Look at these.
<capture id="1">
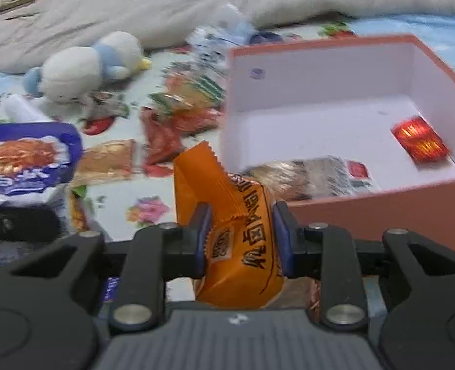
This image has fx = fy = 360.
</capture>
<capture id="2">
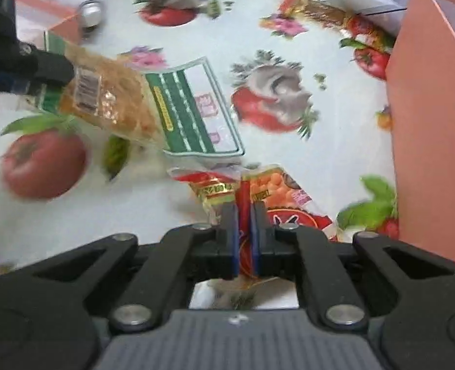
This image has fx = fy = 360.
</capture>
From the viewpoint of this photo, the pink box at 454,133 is 174 millimeters away.
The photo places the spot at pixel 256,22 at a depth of 395 millimeters.
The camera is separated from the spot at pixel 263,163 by 263 millimeters.
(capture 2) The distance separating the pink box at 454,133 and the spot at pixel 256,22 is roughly 292 millimeters.
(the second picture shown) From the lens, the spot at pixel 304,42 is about 380 millimeters away.
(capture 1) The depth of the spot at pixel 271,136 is 543 millimeters.
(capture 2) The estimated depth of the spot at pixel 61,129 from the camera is 259 millimeters.
